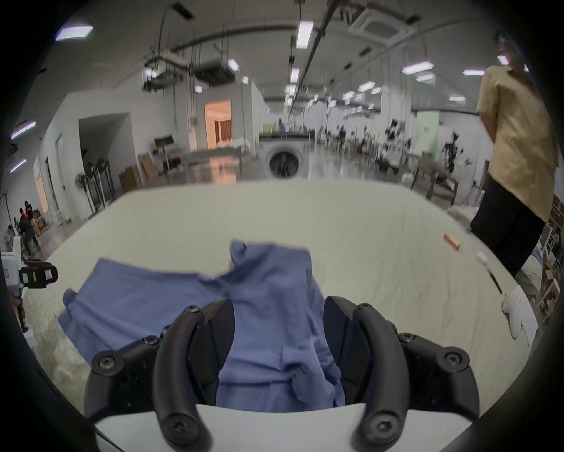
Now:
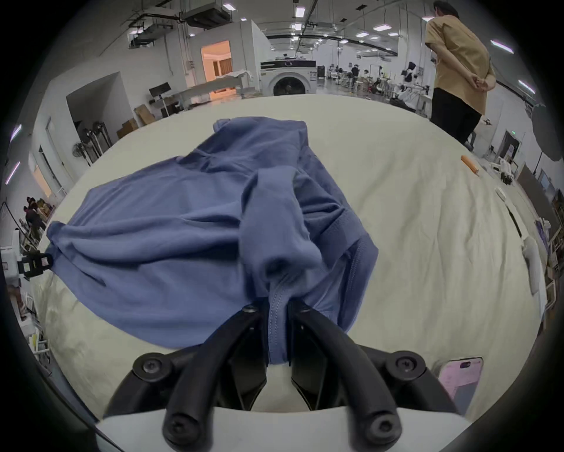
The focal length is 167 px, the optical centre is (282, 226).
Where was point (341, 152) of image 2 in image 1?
[339, 276]
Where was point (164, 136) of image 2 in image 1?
[173, 222]
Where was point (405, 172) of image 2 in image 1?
[391, 285]
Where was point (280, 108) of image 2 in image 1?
[282, 206]
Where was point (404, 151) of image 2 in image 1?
[391, 258]
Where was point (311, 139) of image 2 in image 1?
[314, 261]
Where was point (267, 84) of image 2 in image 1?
[264, 157]
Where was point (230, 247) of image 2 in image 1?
hidden
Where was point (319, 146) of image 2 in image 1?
[321, 270]
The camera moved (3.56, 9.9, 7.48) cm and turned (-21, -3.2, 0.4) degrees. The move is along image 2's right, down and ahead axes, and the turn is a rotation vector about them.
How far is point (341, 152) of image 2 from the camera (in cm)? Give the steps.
Match in image 1: (339, 276)
Lens distortion: too large to triangulate
Depth ≈ 24.0 cm
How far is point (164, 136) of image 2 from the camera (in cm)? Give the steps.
Match in image 1: (173, 222)
Lens distortion: too large to triangulate
Depth ≈ 40.1 cm
